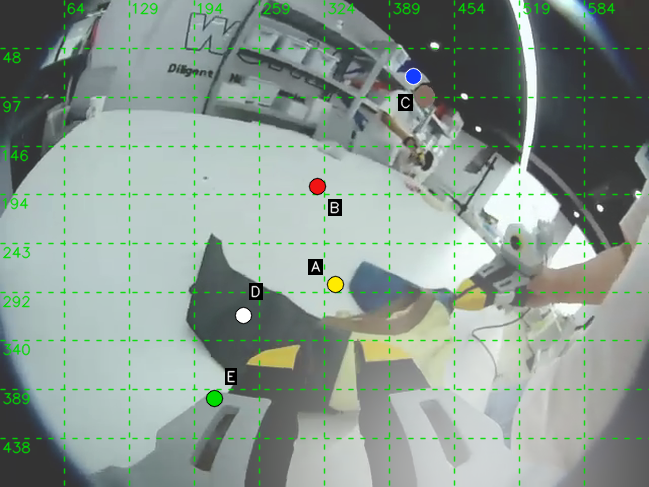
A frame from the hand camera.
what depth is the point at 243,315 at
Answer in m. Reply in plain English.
Around 0.188 m.
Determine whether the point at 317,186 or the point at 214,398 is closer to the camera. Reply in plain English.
the point at 214,398
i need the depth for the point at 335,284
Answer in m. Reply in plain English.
Around 0.291 m.
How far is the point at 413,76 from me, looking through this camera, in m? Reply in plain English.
2.700 m, roughly.
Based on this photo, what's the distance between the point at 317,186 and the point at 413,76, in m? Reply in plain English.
About 3.804 m, straight-line.
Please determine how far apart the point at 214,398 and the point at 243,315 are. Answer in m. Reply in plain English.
My estimate is 0.145 m.
